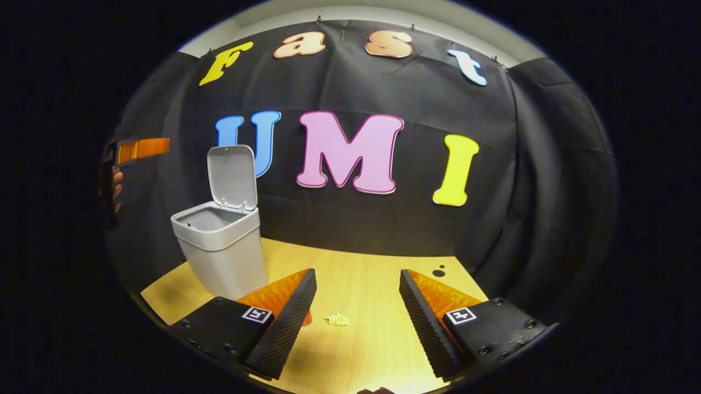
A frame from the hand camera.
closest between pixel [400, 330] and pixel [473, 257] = pixel [400, 330]
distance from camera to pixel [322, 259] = 683 millimeters
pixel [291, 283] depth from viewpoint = 114 millimeters
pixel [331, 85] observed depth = 512 millimeters
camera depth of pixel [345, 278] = 575 millimeters
